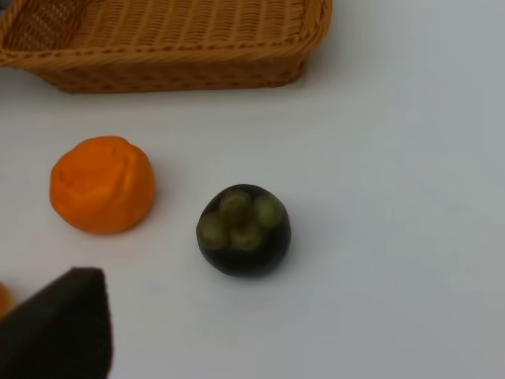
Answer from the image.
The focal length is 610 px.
side-to-side offset of the mangosteen seen at [244, 230] from fingertips
Answer in inches.
1.8 inches left
Question for the scene: gripper goes 7 inches ahead in its facing direction — is the mangosteen seen at [244, 230] still beyond it?
yes
